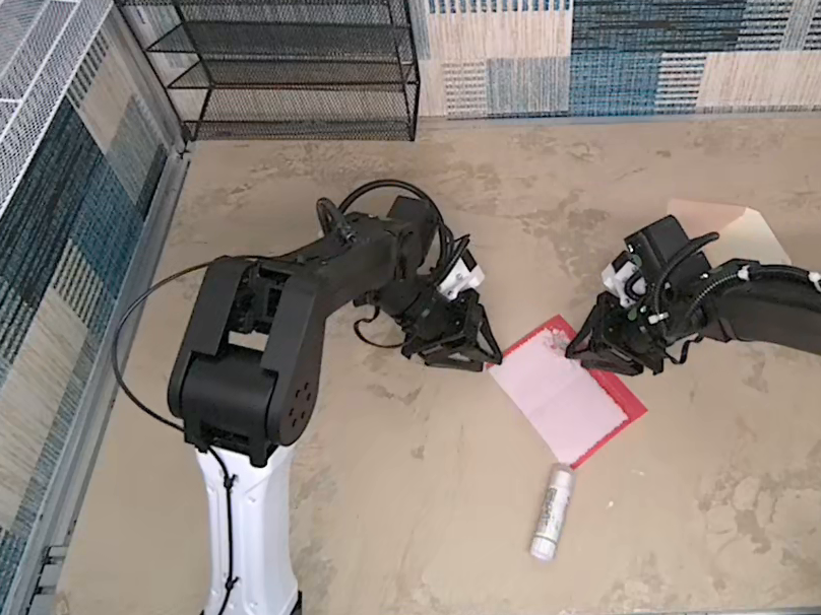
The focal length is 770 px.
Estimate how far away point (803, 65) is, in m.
1.200
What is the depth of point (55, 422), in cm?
93.9
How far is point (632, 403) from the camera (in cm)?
93.2
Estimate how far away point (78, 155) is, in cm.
100.2
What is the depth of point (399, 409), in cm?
93.6
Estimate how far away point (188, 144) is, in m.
1.239
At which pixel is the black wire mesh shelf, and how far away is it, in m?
(260, 25), 1.117 m
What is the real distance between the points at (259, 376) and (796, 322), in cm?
42.1
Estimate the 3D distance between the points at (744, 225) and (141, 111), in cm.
91.4
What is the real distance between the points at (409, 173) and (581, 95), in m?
0.304
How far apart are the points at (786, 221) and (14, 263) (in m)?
0.984
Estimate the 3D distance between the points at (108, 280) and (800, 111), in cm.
108.1
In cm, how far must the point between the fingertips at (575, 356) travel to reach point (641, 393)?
9.0
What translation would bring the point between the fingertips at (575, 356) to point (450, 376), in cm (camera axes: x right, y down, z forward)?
-15.4, 2.5, 0.5
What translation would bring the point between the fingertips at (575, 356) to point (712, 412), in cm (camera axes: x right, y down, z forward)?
16.3, 6.3, -2.2
